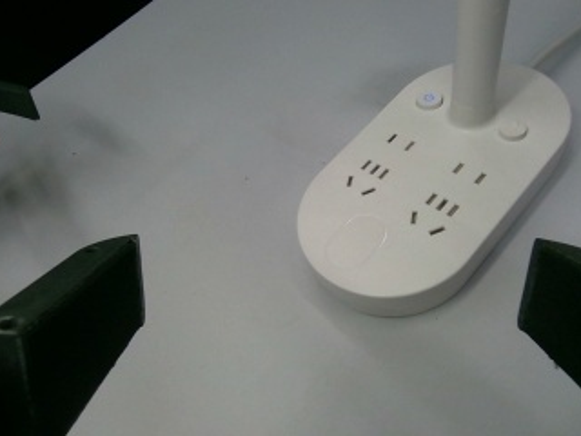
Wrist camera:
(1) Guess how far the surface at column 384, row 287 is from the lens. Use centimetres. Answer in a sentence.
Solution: The surface at column 384, row 287 appears at a camera distance of 18.9 centimetres.
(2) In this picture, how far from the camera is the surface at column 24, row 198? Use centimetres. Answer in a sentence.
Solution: The surface at column 24, row 198 appears at a camera distance of 37.2 centimetres.
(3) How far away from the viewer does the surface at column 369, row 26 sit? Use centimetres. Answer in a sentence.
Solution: Seen from the camera, the surface at column 369, row 26 lies at a depth of 35.6 centimetres.
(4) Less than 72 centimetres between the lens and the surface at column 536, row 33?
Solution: Yes.
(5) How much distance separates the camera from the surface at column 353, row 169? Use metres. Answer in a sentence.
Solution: Measured from the camera, the surface at column 353, row 169 is 0.233 metres away.
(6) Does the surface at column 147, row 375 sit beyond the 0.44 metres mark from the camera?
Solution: No.
